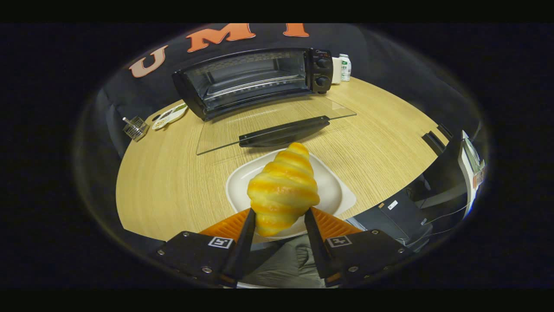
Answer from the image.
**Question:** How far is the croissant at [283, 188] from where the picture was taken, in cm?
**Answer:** approximately 11.7cm

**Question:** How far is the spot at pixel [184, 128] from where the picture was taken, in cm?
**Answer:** approximately 32.3cm

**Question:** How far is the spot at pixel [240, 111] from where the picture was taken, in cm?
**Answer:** approximately 33.1cm

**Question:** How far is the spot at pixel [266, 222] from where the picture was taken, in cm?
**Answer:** approximately 12.0cm

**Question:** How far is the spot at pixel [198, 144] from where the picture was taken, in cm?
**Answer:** approximately 27.6cm

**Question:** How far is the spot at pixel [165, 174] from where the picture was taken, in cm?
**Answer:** approximately 23.4cm

